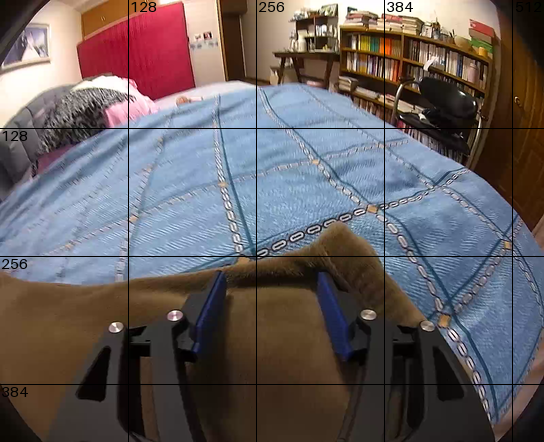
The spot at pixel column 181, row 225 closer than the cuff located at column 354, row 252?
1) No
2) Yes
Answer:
1)
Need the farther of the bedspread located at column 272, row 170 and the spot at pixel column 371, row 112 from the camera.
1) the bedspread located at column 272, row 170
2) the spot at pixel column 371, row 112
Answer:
2)
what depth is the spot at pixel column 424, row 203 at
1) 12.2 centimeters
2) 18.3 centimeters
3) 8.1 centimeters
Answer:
2)
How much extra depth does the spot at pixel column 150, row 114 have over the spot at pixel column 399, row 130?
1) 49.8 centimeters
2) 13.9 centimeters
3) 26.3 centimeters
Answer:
2)
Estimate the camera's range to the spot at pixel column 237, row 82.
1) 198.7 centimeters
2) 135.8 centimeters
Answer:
1)
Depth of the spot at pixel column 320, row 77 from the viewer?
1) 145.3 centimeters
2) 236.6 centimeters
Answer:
2)
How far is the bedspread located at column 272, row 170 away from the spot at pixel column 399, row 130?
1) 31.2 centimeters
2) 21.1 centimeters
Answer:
1)
